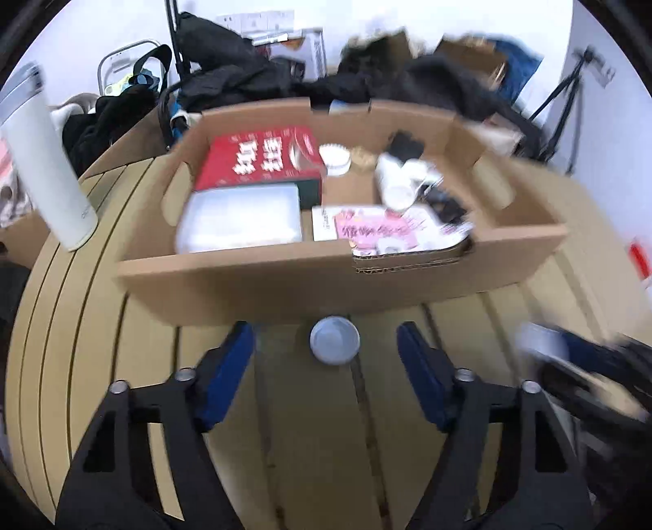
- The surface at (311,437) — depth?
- 11.4 cm from the camera.
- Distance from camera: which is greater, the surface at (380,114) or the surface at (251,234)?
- I think the surface at (380,114).
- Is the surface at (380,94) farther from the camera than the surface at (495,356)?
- yes
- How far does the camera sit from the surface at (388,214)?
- It's roughly 19.6 cm from the lens.
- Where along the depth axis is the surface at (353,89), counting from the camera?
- It's 50.7 cm away.
